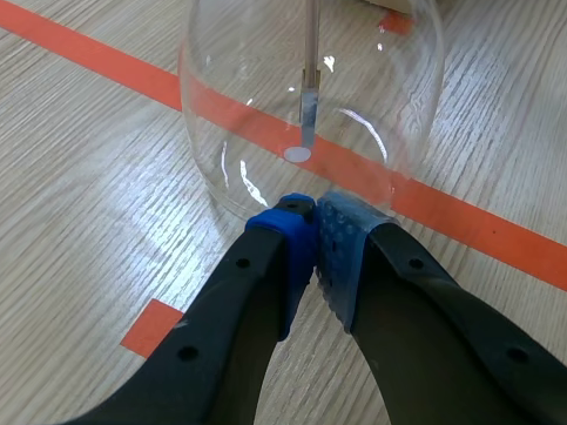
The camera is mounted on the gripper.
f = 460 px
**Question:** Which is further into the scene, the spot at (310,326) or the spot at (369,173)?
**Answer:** the spot at (369,173)

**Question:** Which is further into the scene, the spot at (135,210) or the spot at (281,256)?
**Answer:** the spot at (135,210)

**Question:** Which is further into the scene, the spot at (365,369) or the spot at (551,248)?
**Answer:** the spot at (551,248)

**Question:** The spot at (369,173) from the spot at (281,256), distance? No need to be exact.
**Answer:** 100 millimetres

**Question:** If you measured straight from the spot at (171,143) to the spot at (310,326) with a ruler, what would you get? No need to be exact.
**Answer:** 104 millimetres

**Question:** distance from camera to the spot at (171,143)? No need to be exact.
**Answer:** 211 millimetres

